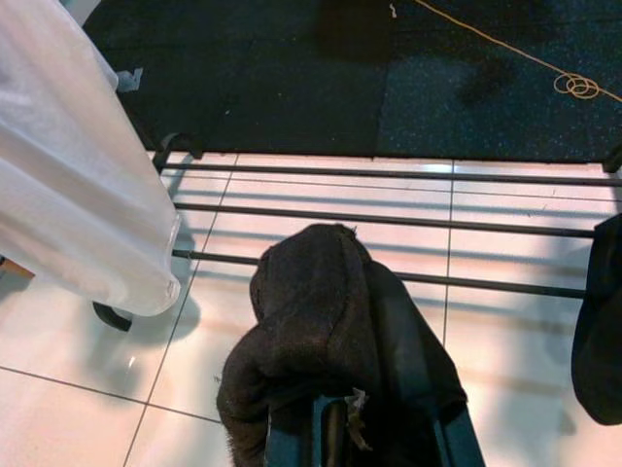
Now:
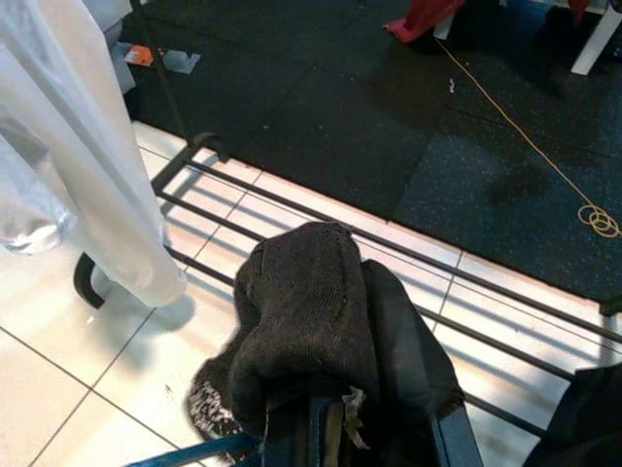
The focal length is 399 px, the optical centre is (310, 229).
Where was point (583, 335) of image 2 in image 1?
[594, 197]
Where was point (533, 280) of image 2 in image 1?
[530, 164]
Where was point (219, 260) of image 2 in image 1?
[225, 246]
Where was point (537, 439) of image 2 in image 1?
[581, 301]
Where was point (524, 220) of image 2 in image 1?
[503, 111]
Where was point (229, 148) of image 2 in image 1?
[199, 143]
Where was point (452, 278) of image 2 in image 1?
[452, 188]
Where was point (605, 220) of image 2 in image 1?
[583, 83]
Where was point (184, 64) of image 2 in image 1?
[130, 82]
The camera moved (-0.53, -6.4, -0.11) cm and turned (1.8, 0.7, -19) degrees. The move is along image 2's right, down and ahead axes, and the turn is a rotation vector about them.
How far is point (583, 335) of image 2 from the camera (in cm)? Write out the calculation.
Same point in image 1: (594, 197)
Lens distortion: small
Without the rotation = (594, 197) rotated by (-1.8, -0.7, 19) degrees = (580, 302)
Disparity in y = 302 − 335 = -33 px
Pixels from centre = 302 − 229 = 73 px
Depth = (focal length × move down − pixels from centre × move ahead) / disparity = (399 × (-6.4) − 73 × (-0.11)) / (-33) = (-2553.6 − (-8.03)) / (-33) = -2545.57 / (-33) = 77.1 cm
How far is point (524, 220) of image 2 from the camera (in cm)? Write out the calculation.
Same point in image 1: (503, 111)
Lens distortion: small
Without the rotation = (503, 111) rotated by (-1.8, -0.7, 19) degrees = (521, 192)
Disparity in y = 192 − 220 = -28 px
Pixels from centre = 192 − 229 = -37 px
Depth = (focal length × move down − pixels from centre × move ahead) / disparity = (399 × (-6.4) − (-37) × (-0.11)) / (-28) = (-2553.6 − 4.07) / (-28) = -2557.67 / (-28) = 91.3 cm
